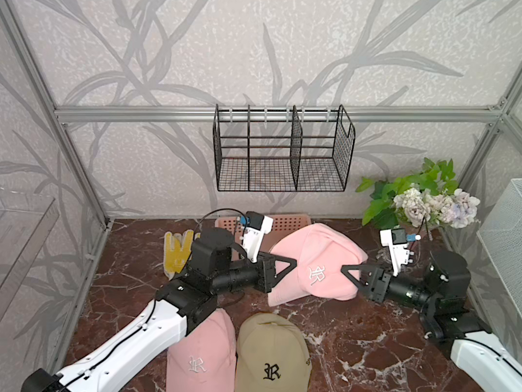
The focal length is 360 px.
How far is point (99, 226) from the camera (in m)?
1.25
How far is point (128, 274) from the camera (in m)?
1.08
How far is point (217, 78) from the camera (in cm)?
91.5
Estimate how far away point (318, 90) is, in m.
0.94
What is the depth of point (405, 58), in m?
0.88
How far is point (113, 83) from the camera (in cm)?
91.8
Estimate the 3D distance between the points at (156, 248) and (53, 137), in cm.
41.9
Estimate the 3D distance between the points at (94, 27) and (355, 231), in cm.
91.3
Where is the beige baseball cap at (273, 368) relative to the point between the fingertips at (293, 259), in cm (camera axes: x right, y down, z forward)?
-3.7, 25.5, 9.9
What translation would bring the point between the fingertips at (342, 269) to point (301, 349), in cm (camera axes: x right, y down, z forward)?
-7.3, 19.9, 10.8
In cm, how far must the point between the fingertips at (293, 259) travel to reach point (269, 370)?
27.9
